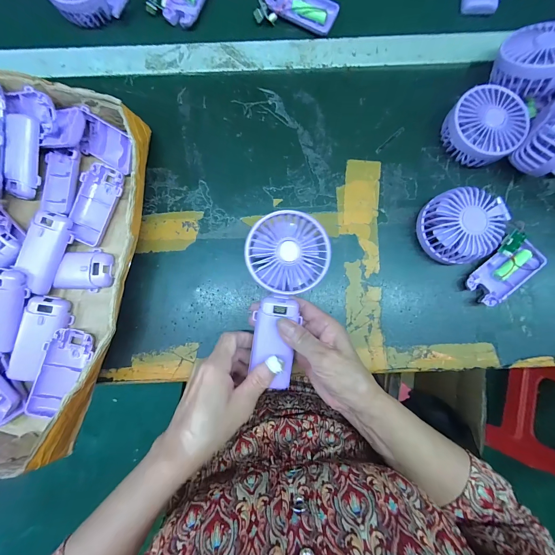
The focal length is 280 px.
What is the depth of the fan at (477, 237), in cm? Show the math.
Edge pixels: (437, 195), (517, 289)
True size ≈ 14.4 cm
Size in the image = √((517 - 437)² + (289 - 195)²) = 123 px
Depth = focal length × true size / size in the image = 280 × 14.4 / 123 = 32.8 cm
